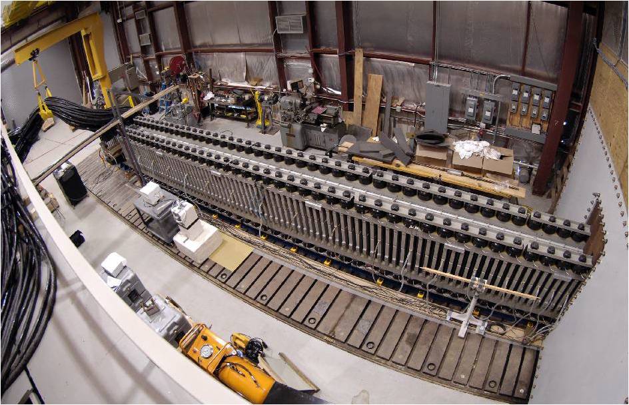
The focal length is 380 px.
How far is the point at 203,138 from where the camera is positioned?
23.0ft

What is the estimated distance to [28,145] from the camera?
8227 mm

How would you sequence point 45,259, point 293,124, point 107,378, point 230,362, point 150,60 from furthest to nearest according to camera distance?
point 150,60 → point 293,124 → point 230,362 → point 45,259 → point 107,378

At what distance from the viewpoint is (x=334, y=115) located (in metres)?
9.09

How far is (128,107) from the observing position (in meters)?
9.20

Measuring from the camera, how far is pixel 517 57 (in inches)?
286

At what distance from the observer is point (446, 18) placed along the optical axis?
7641 mm

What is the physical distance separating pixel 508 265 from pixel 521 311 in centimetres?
63

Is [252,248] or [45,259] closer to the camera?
[45,259]

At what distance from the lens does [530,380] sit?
4094 millimetres

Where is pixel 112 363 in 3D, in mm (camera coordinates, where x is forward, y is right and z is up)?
(2387, -1262, -1004)

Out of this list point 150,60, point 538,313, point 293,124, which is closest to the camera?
point 538,313

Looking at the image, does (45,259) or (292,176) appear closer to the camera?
(45,259)

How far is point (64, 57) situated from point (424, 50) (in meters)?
13.6

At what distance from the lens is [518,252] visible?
4.24m

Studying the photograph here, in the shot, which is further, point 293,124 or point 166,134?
point 293,124

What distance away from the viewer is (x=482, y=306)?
4.80 meters

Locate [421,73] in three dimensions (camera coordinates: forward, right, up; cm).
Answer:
(852, 238, 287)

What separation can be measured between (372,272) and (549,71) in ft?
16.6

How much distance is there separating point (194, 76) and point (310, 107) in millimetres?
4369

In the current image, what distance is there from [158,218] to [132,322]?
4118 millimetres

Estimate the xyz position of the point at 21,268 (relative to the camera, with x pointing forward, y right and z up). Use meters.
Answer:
(2.92, -2.24, -0.51)

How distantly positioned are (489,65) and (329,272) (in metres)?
5.40
